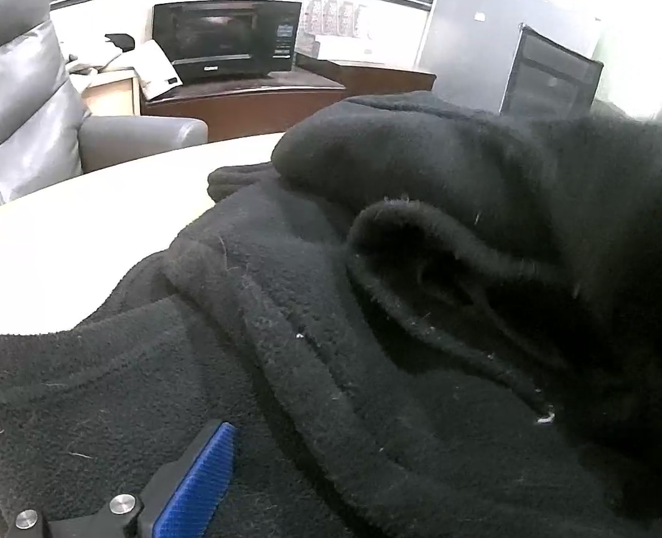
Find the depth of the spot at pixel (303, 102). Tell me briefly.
Depth: 127 centimetres.

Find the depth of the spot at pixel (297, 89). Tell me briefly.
Depth: 123 centimetres.

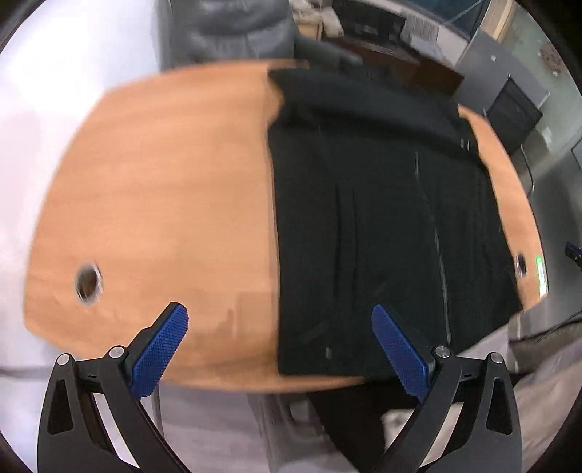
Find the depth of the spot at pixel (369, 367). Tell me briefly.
Depth: 25 centimetres.

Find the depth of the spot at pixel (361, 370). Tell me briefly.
Depth: 25 centimetres.

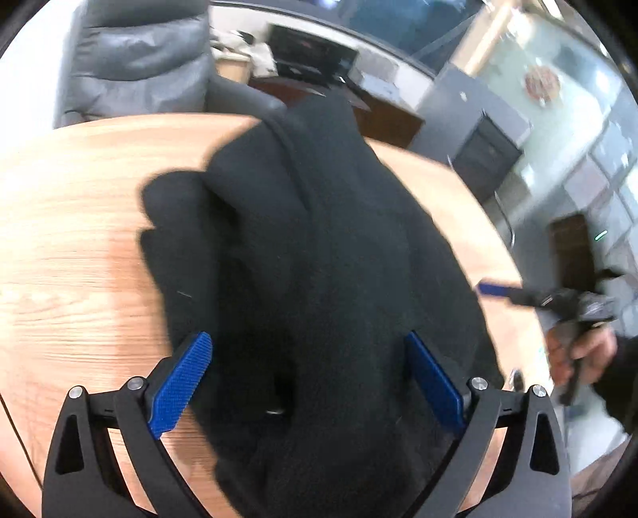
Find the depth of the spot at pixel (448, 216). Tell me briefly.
Depth: 45 centimetres.

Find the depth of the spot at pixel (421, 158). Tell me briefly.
Depth: 58 centimetres.

